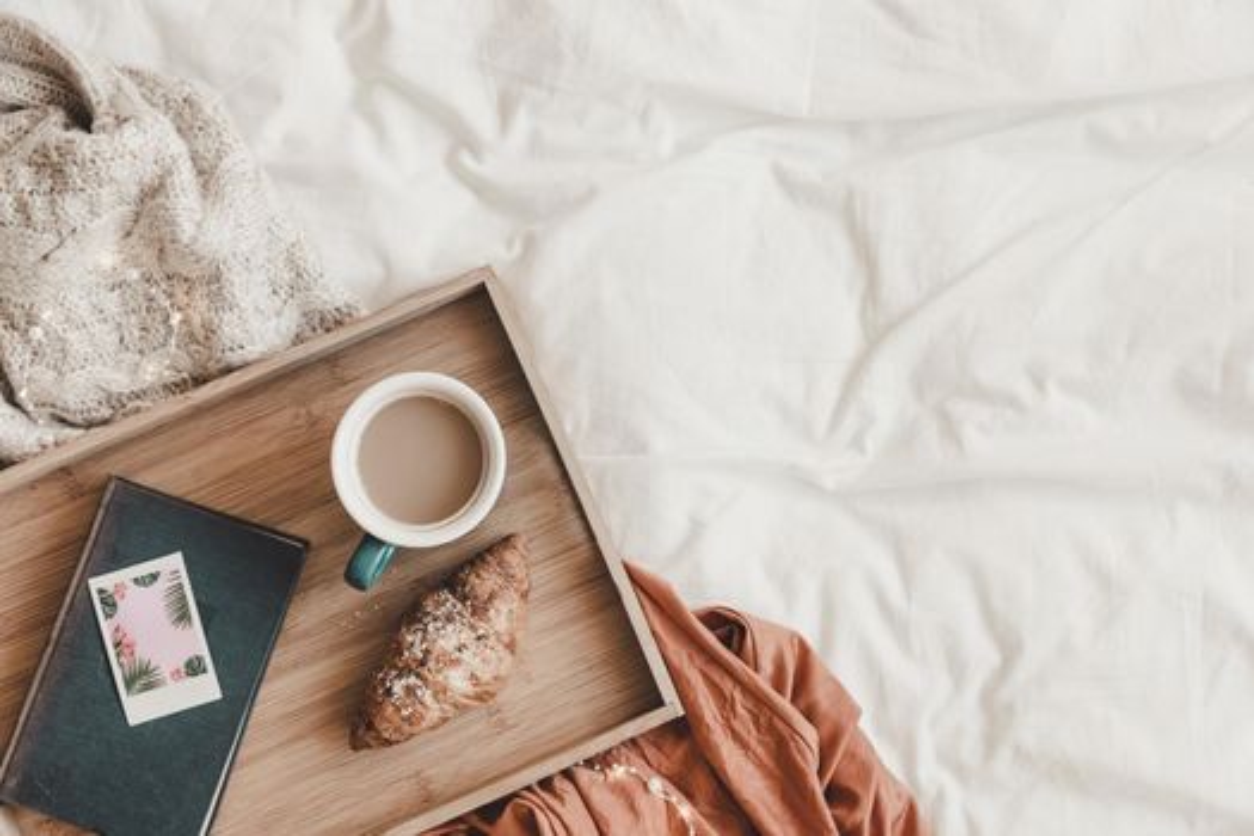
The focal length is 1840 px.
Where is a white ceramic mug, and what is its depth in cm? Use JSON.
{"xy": [378, 519], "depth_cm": 98.6}
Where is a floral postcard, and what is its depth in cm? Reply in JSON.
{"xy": [154, 638], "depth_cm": 100.9}
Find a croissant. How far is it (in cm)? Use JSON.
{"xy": [450, 650], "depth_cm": 98.5}
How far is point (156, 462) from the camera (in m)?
1.035
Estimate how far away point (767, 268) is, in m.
1.140
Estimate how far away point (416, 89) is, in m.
1.127
